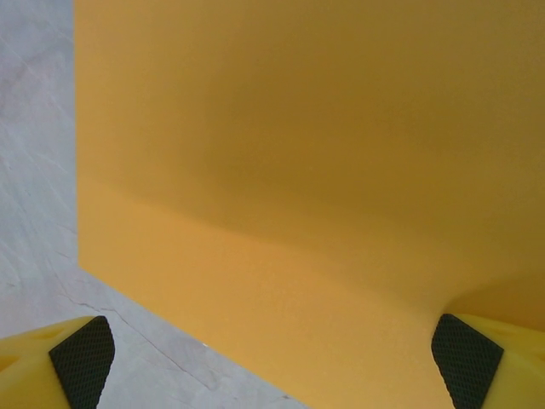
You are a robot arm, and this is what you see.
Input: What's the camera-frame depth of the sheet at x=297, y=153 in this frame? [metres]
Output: I'd say 0.097 metres.
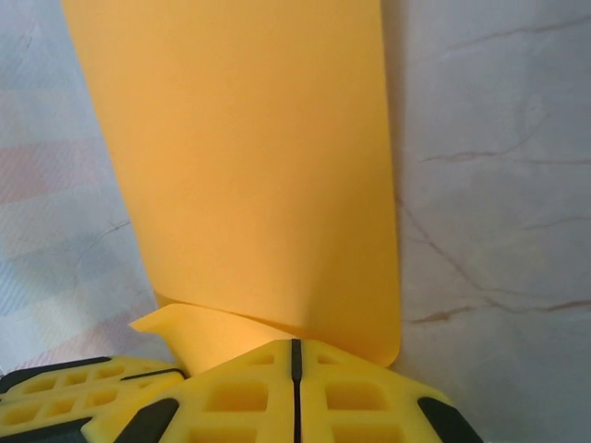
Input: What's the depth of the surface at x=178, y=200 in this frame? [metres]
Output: I'd say 0.108 metres.
